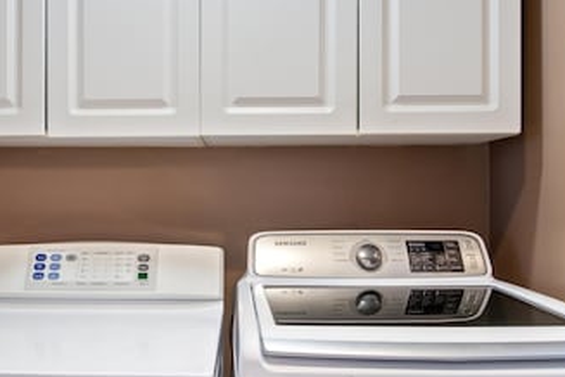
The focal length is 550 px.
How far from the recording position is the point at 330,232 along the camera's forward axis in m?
1.57

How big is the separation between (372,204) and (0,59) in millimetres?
1135

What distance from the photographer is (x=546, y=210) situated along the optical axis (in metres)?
1.44

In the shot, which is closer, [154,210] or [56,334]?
[56,334]

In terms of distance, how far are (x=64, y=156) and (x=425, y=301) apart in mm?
1125

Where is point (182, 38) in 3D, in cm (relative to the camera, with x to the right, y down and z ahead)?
(-25, -37, 136)

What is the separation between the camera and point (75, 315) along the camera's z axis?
1339mm

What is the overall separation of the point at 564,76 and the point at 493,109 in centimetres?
16

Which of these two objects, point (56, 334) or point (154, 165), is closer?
point (56, 334)

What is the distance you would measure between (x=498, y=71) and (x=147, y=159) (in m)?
0.98

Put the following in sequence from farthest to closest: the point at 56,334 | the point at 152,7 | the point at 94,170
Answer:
the point at 94,170 → the point at 152,7 → the point at 56,334

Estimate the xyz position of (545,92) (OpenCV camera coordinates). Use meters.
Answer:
(0.61, -0.23, 1.42)

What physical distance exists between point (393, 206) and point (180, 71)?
2.58 ft

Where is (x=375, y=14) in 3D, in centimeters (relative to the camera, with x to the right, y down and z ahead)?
(22, -42, 140)

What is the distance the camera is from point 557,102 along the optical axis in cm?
137

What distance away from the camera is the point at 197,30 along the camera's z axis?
4.46ft

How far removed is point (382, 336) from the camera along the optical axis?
3.09 feet

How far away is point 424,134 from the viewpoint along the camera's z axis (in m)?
1.44

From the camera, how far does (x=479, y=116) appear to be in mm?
1431

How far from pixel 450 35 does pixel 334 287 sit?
0.68 m

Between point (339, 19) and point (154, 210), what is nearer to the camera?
point (339, 19)

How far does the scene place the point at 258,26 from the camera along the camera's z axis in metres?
1.37

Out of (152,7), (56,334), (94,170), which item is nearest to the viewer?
(56,334)
